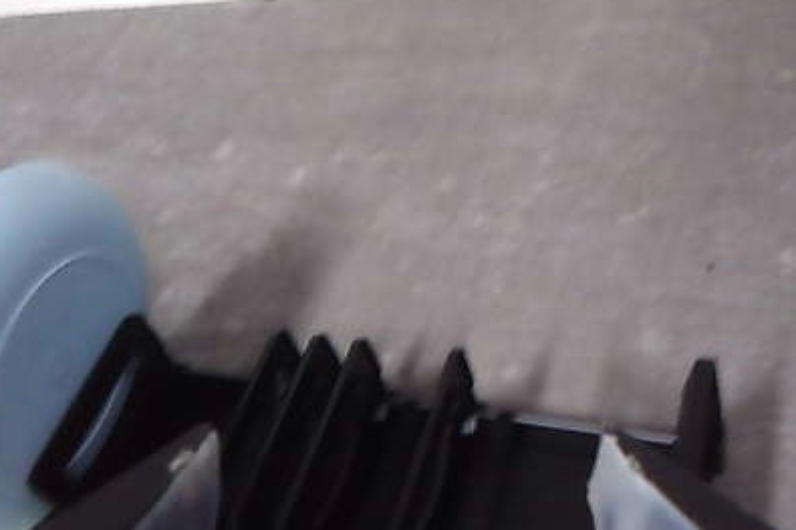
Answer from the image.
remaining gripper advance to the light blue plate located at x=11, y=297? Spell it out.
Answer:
twenty-five centimetres
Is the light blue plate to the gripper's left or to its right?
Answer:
left
